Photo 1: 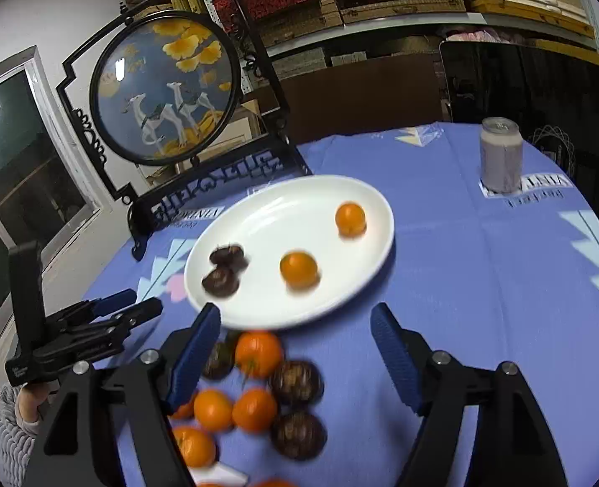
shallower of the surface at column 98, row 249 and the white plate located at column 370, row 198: The white plate located at column 370, row 198.
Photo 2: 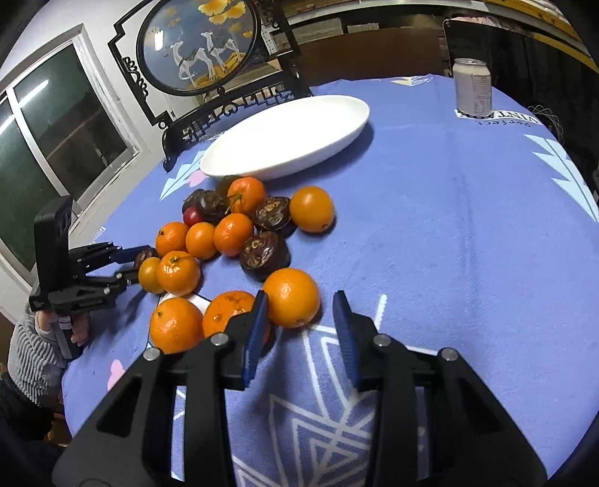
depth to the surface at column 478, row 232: 13.3 cm.
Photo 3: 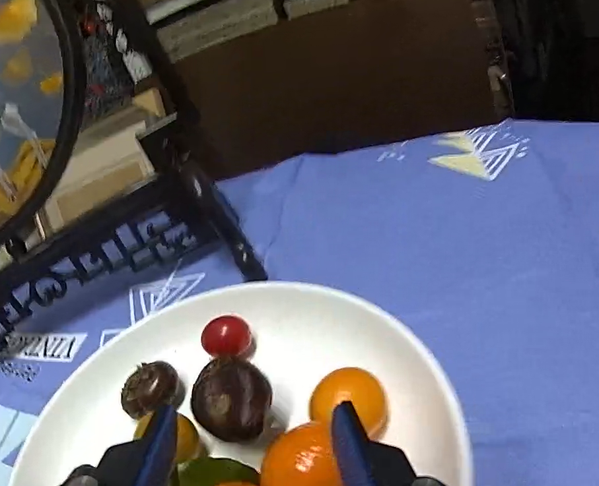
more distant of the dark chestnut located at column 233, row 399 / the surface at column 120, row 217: The surface at column 120, row 217.
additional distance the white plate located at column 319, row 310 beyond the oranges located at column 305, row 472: 10.4 cm.
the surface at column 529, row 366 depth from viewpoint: 18.6 cm.
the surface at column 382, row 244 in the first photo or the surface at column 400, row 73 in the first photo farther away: The surface at column 400, row 73 in the first photo.
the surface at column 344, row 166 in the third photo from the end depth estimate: 45.0 cm.
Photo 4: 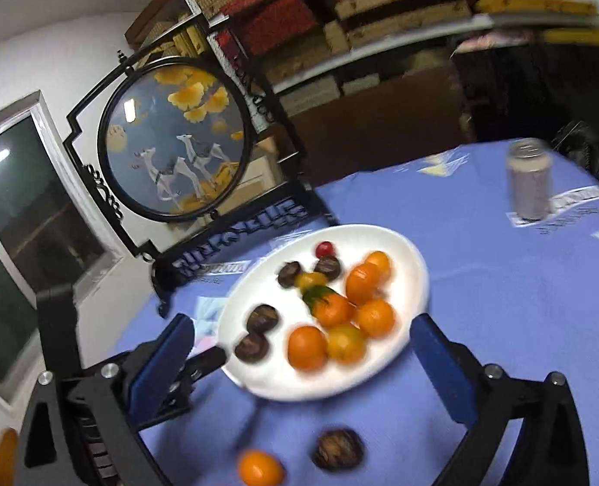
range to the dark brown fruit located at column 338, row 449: 15.2 cm.
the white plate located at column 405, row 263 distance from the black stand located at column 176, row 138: 41.2 cm.
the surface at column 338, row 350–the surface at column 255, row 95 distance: 40.0 cm.
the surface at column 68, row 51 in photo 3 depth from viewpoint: 25.6 cm.
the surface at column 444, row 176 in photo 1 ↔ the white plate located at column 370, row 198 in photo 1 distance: 14.1 cm.
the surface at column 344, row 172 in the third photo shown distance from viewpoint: 42.1 cm.
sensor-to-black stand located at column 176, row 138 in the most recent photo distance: 40.4 cm.
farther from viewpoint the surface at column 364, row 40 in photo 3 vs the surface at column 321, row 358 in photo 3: The surface at column 364, row 40 in photo 3.
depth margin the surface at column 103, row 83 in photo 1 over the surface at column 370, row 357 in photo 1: 11.8 cm.
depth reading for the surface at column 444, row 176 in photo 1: 33.2 cm.
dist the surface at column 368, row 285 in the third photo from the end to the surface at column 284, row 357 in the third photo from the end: 7.1 cm.
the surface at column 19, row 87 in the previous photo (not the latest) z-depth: 25.3 cm.
